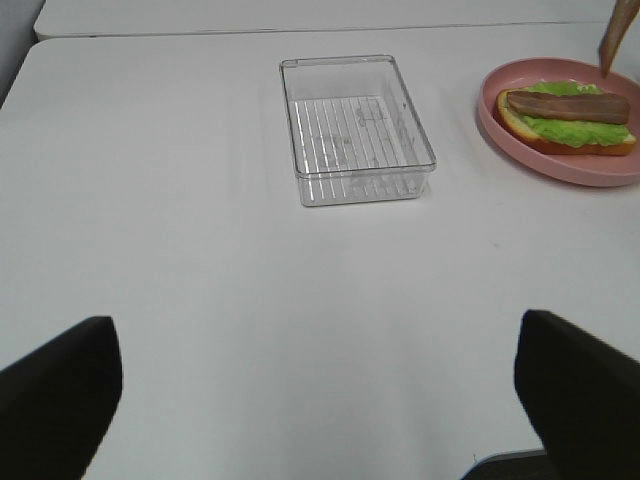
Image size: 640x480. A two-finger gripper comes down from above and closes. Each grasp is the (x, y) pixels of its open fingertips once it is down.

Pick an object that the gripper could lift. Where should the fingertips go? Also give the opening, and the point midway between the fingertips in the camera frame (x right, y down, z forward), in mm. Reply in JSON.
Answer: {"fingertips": [[381, 113], [419, 113]], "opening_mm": 42, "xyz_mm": [92, -117, 551]}

